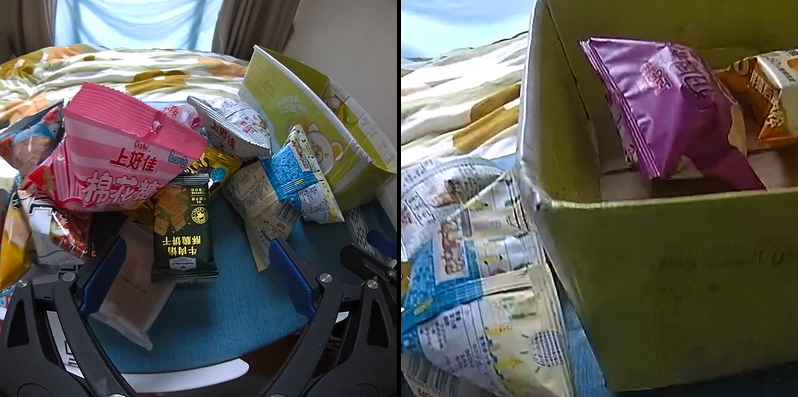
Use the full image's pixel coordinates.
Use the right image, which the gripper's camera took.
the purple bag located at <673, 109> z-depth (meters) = 0.238
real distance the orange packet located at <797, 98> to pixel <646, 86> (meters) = 0.106
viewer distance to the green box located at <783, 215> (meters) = 0.117
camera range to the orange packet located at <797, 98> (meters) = 0.269
